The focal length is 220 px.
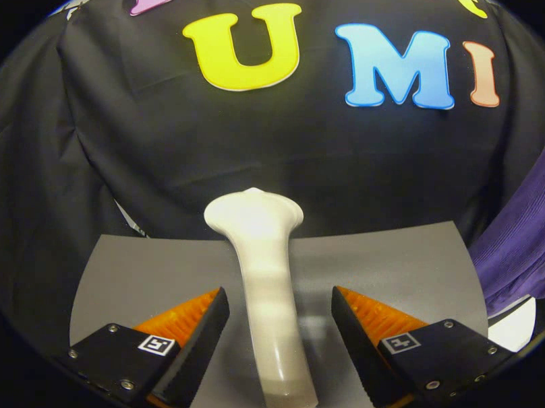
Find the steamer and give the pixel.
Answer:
(264, 299)

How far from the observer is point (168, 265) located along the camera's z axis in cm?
25.3

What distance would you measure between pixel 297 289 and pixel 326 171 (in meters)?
0.53

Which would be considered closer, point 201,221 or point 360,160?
point 360,160

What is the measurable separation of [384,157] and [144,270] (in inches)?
27.44

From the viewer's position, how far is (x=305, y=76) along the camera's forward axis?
47.4cm

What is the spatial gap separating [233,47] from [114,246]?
1.848ft

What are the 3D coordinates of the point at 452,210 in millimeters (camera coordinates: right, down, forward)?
(752, 36, 704)

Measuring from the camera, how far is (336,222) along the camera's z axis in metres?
0.82

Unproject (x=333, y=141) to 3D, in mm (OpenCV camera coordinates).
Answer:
(177, -210, 601)

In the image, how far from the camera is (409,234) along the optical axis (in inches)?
9.24

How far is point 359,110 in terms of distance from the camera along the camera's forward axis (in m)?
0.53

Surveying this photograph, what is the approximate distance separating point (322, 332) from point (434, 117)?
703mm

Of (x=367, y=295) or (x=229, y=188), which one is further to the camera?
(x=229, y=188)

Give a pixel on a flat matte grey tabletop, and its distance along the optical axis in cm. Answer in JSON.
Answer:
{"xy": [144, 273], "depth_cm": 24.8}

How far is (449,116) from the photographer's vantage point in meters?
0.47

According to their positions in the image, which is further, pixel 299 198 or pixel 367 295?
pixel 299 198

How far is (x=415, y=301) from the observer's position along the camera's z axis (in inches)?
6.79

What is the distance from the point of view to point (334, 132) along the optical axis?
22.91 inches
